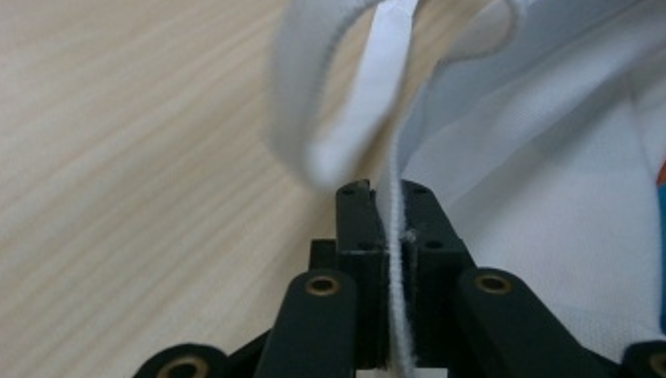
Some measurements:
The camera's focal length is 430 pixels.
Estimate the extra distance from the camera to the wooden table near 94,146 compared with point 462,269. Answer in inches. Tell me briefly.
That's about 4.4 in.

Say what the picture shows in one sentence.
The picture shows a black gripper pinching white fabric over a light wood-grain surface.

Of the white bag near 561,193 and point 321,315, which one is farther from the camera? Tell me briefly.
I'd go with the white bag near 561,193.

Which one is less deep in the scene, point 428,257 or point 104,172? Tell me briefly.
That's point 428,257.

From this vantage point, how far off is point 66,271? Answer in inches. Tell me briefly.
It's about 6.3 in away.

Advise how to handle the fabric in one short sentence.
Keep a firm grip on the edge of the fabric and move it slowly so it doesn't slip or snag.

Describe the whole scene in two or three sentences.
A black gripper holds the edge of a piece of white fabric between its two fingers. Loose folds of the fabric curl up above the gripper, and more of it spreads out to the right. Underneath is a light surface with a wood grain, and a bit of blue and red shows at the right edge.

